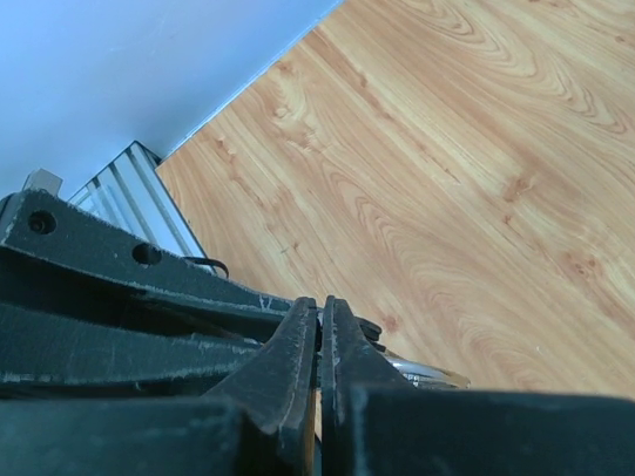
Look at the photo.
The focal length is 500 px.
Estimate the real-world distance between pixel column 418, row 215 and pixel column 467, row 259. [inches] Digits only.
2.6

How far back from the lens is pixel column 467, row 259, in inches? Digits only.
17.9

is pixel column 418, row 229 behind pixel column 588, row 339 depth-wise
Yes.

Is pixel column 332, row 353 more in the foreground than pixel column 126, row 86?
Yes.

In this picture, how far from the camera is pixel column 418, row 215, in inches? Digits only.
19.2

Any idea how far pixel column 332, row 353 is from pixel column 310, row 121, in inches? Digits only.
19.6

